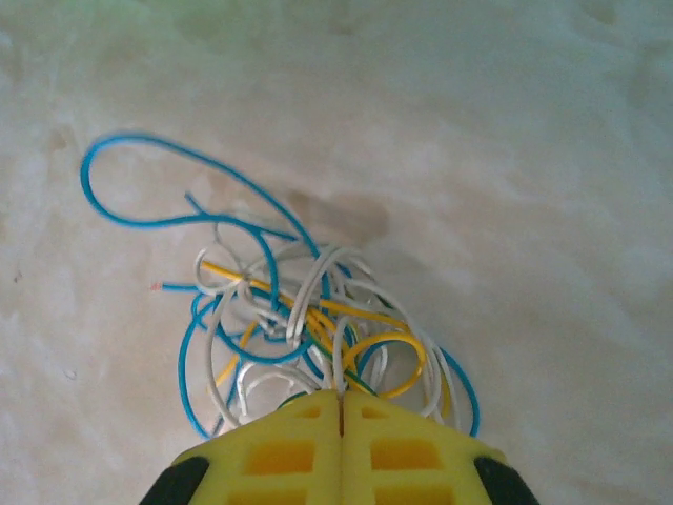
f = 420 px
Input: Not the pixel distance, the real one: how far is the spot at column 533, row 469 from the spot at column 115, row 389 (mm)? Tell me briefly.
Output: Best guess: 152 millimetres.
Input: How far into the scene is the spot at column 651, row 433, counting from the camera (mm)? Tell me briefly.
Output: 109 millimetres.
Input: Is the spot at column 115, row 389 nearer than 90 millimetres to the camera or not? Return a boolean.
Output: False
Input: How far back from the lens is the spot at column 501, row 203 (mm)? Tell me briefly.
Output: Estimated at 130 millimetres.
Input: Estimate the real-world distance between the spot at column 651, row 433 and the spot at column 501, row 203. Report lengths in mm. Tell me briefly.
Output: Close to 75 millimetres.
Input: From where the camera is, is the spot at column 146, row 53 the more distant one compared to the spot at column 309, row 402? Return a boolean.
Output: True
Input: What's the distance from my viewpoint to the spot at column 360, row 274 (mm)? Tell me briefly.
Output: The spot at column 360, row 274 sits about 139 millimetres away.
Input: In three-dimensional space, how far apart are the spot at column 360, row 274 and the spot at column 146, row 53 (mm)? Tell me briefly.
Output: Close to 146 millimetres.
